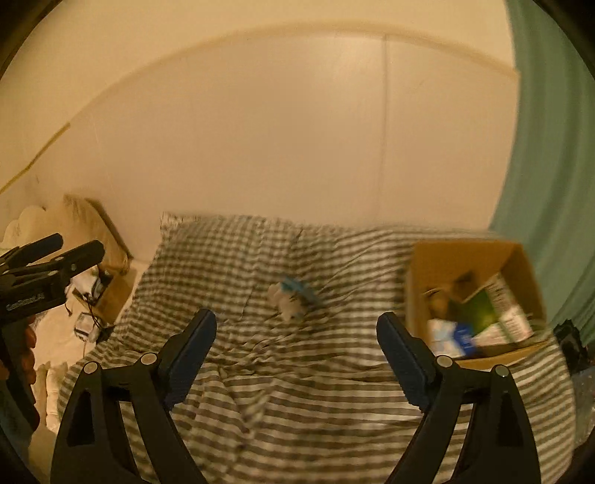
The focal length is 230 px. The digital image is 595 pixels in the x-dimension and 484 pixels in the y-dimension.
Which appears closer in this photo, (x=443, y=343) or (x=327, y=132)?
(x=443, y=343)

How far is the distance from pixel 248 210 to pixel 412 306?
41.5 centimetres

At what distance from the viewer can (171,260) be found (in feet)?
1.49

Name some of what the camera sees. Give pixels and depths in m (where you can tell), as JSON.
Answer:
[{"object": "cardboard box", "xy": [521, 268]}, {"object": "blue-and-white pack", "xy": [456, 337], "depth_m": 0.224}, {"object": "green carton", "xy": [487, 309], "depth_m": 0.232}, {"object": "small blue-and-white packet", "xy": [294, 298], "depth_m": 0.416}, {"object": "teal curtain", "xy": [550, 168]}]

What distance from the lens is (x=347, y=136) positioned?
16.01 inches

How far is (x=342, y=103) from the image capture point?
1.199 feet

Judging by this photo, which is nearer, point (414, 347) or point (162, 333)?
point (414, 347)

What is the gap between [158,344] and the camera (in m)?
0.34

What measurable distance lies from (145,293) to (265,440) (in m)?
0.42

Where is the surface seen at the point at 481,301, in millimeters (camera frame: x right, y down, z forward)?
(271, 80, 255)

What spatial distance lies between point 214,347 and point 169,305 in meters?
0.15

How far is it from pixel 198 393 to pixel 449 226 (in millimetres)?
618

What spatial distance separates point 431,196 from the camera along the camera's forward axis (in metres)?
0.45

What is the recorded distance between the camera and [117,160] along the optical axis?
1.585ft

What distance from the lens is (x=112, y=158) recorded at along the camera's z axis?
18.86 inches

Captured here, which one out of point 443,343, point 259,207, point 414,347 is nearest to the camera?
point 414,347

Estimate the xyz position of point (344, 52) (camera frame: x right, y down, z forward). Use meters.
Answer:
(0.084, -0.353, 0.299)

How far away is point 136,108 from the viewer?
1.274 ft
